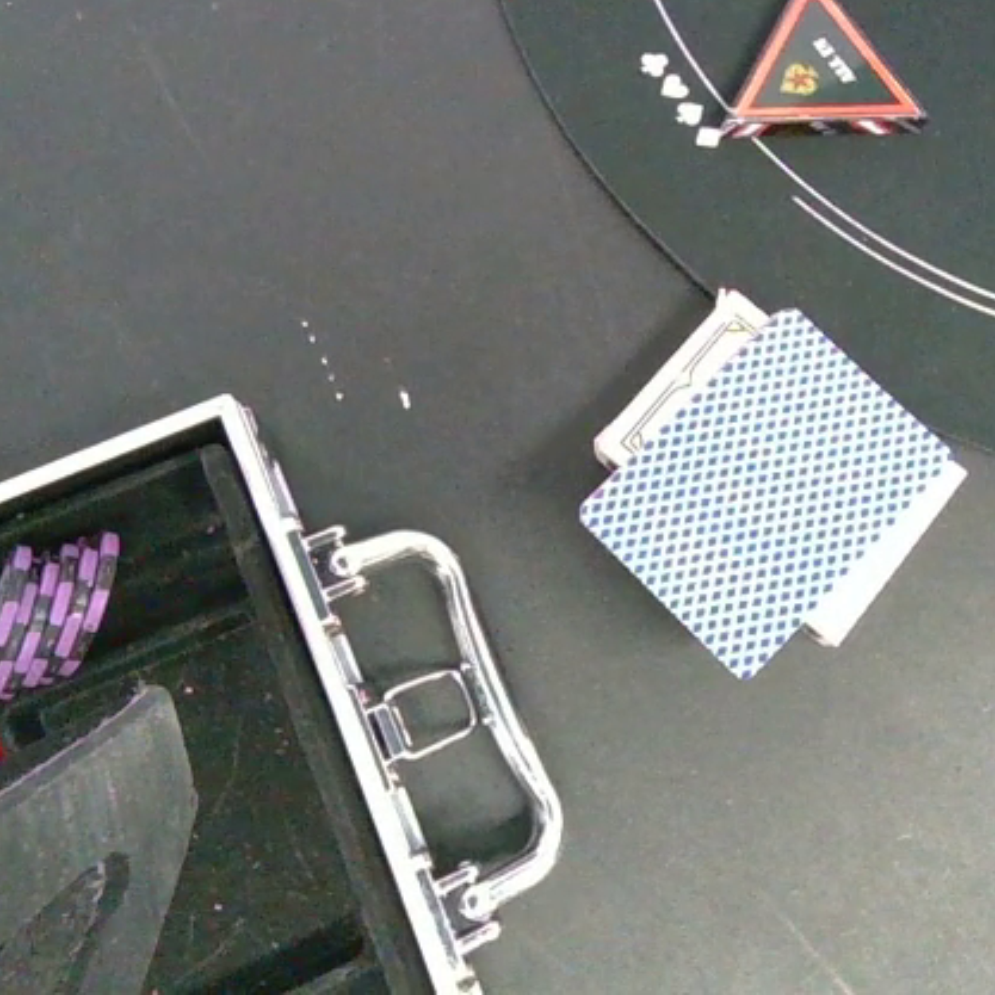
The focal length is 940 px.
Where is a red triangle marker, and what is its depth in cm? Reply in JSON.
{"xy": [819, 77], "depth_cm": 31.0}
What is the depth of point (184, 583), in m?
0.263
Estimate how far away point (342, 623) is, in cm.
27.5
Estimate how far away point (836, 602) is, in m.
0.264
